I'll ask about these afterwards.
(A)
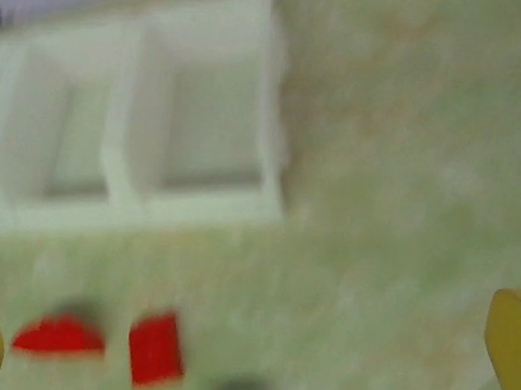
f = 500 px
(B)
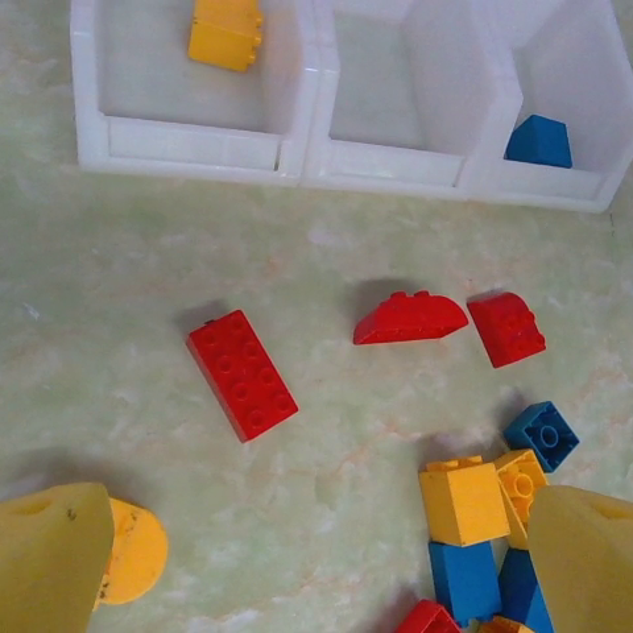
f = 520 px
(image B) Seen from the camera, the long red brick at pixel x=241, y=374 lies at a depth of 27 centimetres.
